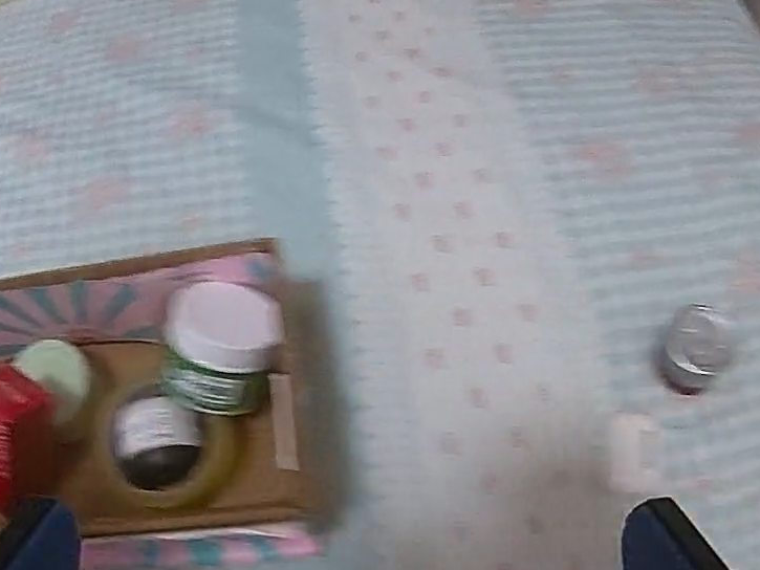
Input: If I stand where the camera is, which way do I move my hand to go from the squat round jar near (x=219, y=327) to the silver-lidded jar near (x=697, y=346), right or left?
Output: Right
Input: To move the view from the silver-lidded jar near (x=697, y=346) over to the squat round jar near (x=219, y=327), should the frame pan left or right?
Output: Left
